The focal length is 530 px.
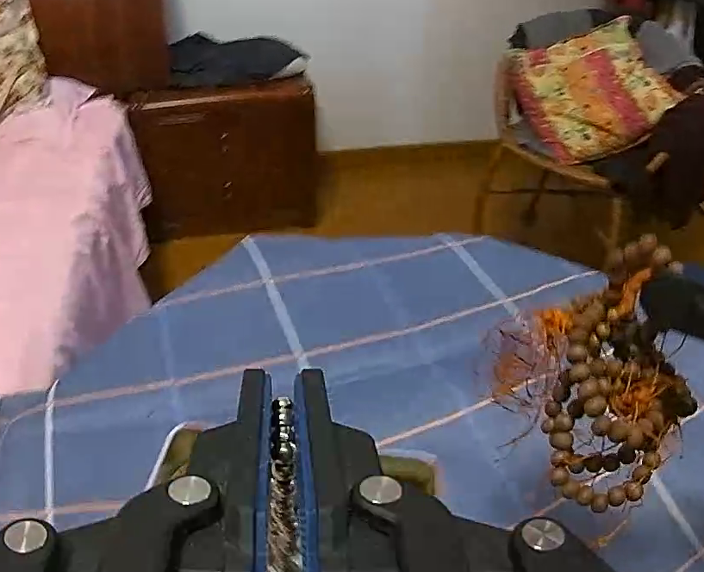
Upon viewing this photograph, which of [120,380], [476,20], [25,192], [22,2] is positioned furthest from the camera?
[476,20]

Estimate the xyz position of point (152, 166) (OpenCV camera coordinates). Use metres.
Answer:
(-0.562, -0.337, 1.403)

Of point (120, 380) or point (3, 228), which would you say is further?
point (3, 228)

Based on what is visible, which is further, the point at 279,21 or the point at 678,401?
the point at 279,21

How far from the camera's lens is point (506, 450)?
326 mm

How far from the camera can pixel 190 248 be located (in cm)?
150.1

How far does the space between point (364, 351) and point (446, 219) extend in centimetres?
141.5

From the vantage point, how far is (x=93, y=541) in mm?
67

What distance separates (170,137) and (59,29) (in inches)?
18.63

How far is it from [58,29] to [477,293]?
4.623 feet

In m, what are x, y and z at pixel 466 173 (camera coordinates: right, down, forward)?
(0.458, -0.434, 2.035)

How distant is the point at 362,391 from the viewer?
0.361 metres

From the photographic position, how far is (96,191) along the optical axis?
947mm

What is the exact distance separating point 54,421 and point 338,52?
173.2 cm

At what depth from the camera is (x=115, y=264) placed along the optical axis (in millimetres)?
945

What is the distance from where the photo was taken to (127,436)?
0.307 m

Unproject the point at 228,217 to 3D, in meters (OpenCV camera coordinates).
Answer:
(-0.368, -0.205, 1.559)

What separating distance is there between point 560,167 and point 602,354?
1.143m

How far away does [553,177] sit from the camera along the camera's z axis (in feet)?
5.215

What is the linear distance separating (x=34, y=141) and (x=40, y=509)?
1.112 metres

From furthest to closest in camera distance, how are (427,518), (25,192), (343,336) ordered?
(25,192) → (343,336) → (427,518)

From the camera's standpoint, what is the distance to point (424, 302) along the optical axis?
43.8 centimetres

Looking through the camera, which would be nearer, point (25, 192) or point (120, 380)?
point (120, 380)
